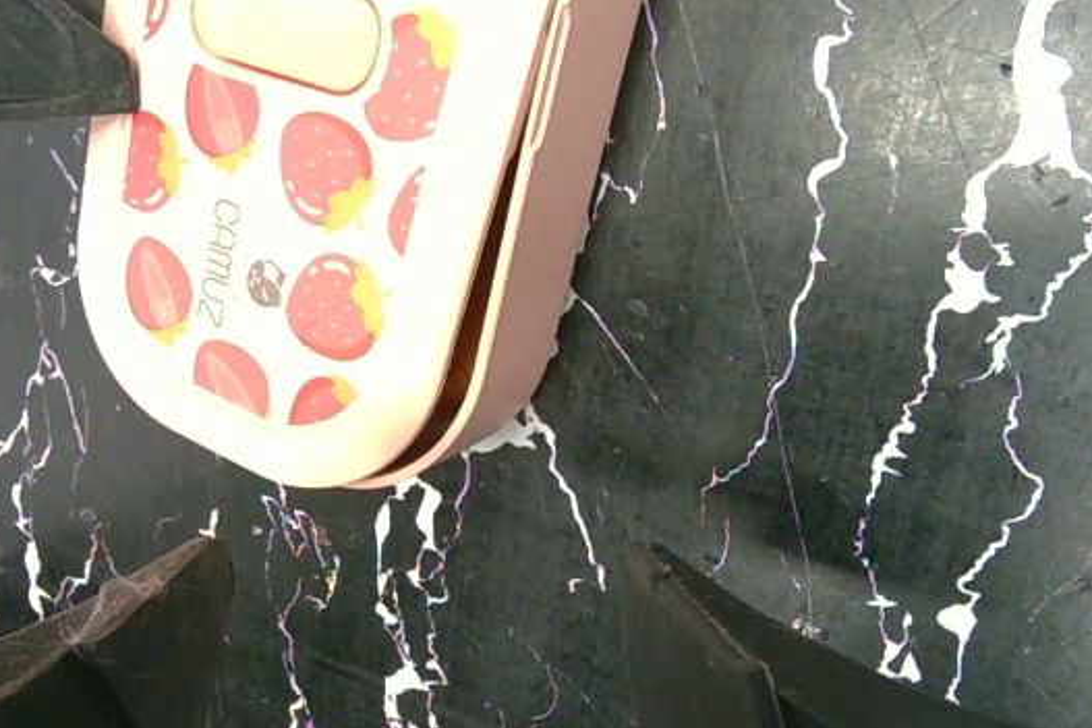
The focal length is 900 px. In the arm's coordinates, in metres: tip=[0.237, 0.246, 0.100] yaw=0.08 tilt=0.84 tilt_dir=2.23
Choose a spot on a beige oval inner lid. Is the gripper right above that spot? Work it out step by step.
Beige oval inner lid: at (291, 25)
Spot straight below the gripper: (609, 466)
Error right in the image ≈ -0.048 m
Error up in the image ≈ 0.095 m
Image right, in the arm's axes = (cos(yaw), sin(yaw)) = (cos(0.08), sin(0.08)) = (0.997, 0.080)
Image up, in the arm's axes = (-sin(yaw), cos(yaw)) = (-0.080, 0.997)
Move = error right × image right + error up × image up = -0.048 × (0.997, 0.080) + 0.095 × (-0.080, 0.997) = (-0.055, 0.091) m
Goal = tip + move = (0.237, 0.246) + (-0.055, 0.091) = (0.182, 0.337) m
Distance to move = √((-0.055)² + 0.091²) = 0.106 m
Lined up (within 0.02 m)? 0.106 ≥ 0.02, so no
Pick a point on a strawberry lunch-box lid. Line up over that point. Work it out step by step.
Strawberry lunch-box lid: at (297, 175)
Spot straight below the gripper: (609, 466)
Error right in the image ≈ -0.049 m
Error up in the image ≈ 0.066 m
Image right, in the arm's axes = (cos(yaw), sin(yaw)) = (cos(0.08), sin(0.08)) = (0.997, 0.080)
Image up, in the arm's axes = (-sin(yaw), cos(yaw)) = (-0.080, 0.997)
Move = error right × image right + error up × image up = -0.049 × (0.997, 0.080) + 0.066 × (-0.080, 0.997) = (-0.054, 0.062) m
Goal = tip + move = (0.237, 0.246) + (-0.054, 0.062) = (0.183, 0.308) m
Distance to move = √((-0.054)² + 0.062²) = 0.082 m
Already lined up (within 0.02 m)? 0.082 ≥ 0.02, so no
